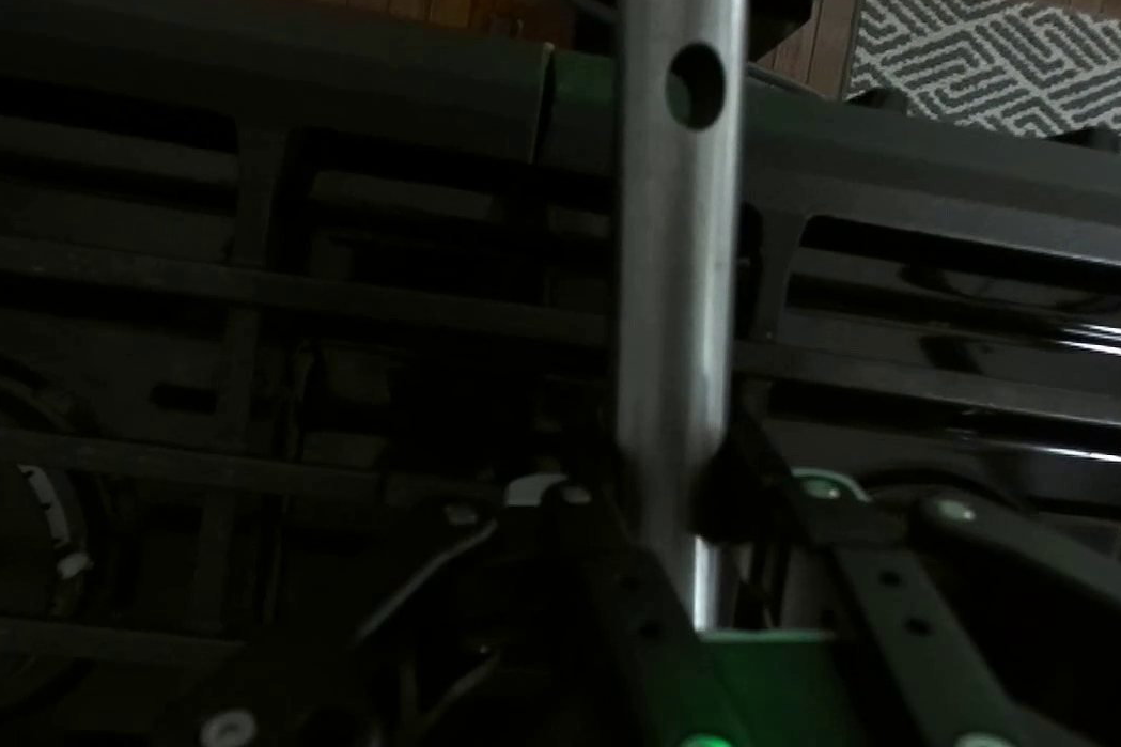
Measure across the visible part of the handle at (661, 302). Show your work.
True size ≈ 2.4 cm
Opposite edges: (618, 301), (733, 306)
Size in the image = sqrt((733 - 618)^2 + (306 - 301)^2) = 115 px
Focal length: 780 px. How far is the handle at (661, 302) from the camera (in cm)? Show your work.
Depth = focal length * true size / size in the image = 780 * 2.4 / 115 = 16.3 cm
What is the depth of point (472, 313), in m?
0.218
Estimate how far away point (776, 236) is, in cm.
23.3
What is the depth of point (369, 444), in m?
0.274
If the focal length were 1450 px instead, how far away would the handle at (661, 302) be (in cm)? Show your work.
Depth = focal length * true size / size in the image = 1450 * 2.4 / 115 = 30.3 cm
